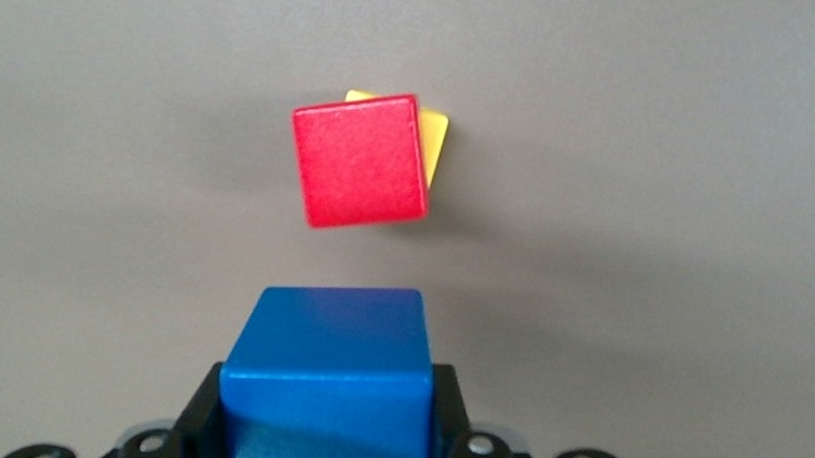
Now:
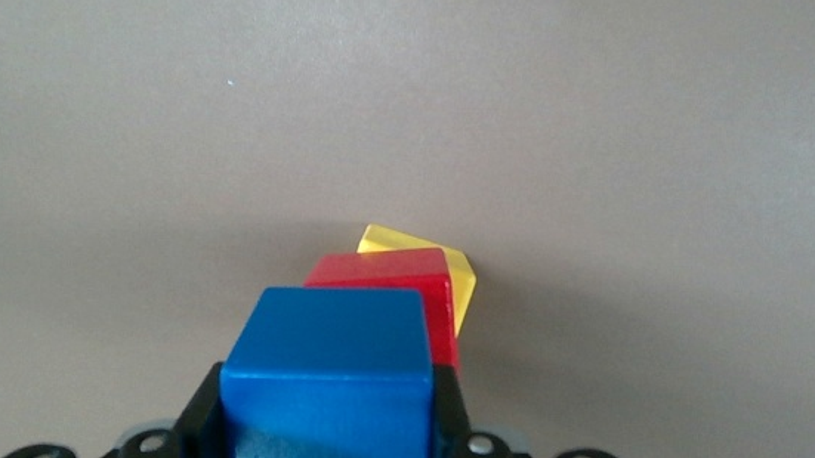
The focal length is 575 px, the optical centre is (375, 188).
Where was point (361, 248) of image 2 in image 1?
[343, 100]
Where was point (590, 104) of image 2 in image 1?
out of view
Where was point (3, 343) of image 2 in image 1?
[52, 214]
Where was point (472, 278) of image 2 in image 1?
[444, 121]
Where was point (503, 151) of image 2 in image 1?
[477, 20]
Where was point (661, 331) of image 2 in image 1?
[624, 178]
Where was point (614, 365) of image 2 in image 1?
[582, 211]
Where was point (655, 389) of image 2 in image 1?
[620, 231]
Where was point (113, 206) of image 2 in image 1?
[137, 88]
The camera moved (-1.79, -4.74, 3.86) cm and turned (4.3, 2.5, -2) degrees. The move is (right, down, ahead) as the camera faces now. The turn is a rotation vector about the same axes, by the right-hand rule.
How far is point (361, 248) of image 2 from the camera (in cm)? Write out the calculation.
Same point in image 1: (343, 100)
Lens distortion: small
With the camera's turn undone = (343, 100) rotated by (-4.3, -2.5, 2) degrees = (320, 142)
Shift in y = 142 − 248 = -106 px
Pixels from centre = 142 − 188 = -46 px
Depth = (focal length × move down − pixels from centre × move ahead) ÷ shift = (575 × (-4.74) − (-46) × 3.86) ÷ (-106) = (-2725.5 − (-177.56)) ÷ (-106) = -2547.94 ÷ (-106) = 24.0 cm
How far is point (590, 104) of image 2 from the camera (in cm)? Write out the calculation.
Same point in image 1: out of view, so can't triangulate
Depth ≈ 27.0 cm
